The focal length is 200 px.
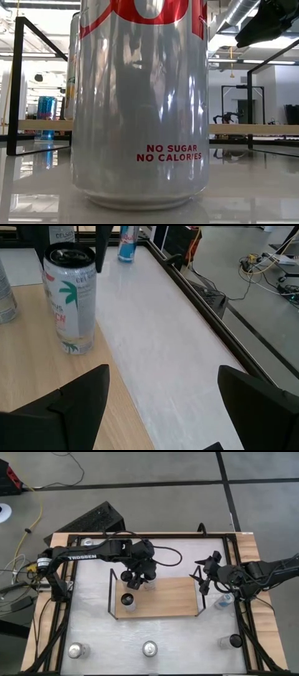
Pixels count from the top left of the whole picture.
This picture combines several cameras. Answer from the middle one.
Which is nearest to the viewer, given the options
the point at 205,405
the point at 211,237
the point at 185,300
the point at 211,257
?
the point at 205,405

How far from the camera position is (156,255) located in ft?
2.322

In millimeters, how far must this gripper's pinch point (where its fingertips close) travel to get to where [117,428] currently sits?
190

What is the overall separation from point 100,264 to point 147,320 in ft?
0.823

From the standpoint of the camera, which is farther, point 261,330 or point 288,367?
point 261,330

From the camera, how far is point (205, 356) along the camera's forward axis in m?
0.445

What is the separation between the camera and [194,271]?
2.494 m

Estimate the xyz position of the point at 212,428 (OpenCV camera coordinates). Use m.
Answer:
(0.107, 0.153, 0.338)

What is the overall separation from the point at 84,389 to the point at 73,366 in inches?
10.01

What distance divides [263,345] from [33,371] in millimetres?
2014

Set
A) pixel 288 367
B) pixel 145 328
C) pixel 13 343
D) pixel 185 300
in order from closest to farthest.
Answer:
pixel 13 343
pixel 145 328
pixel 185 300
pixel 288 367

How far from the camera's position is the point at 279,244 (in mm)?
3338

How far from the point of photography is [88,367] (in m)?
0.313

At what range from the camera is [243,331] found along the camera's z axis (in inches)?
77.10

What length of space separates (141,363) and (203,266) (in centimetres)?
259.8

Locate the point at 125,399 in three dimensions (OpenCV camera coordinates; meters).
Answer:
(-0.035, 0.089, 0.292)

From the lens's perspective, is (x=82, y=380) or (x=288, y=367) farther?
(x=288, y=367)

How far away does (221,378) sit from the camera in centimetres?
10.3

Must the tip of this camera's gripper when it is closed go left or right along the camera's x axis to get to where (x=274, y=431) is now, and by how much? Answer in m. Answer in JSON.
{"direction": "right", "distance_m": 0.032}

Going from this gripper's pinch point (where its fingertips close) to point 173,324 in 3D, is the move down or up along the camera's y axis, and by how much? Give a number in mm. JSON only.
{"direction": "up", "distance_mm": 52}

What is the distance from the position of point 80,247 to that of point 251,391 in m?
0.241

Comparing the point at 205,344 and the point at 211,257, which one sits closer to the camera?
the point at 205,344

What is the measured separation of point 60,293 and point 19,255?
0.453 m

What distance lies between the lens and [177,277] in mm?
630

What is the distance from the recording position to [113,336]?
0.431 m

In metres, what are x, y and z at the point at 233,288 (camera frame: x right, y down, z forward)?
(1.028, -0.615, 2.469)

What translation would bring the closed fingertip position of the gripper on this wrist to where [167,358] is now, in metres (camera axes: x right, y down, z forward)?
(0.027, 0.023, 0.311)
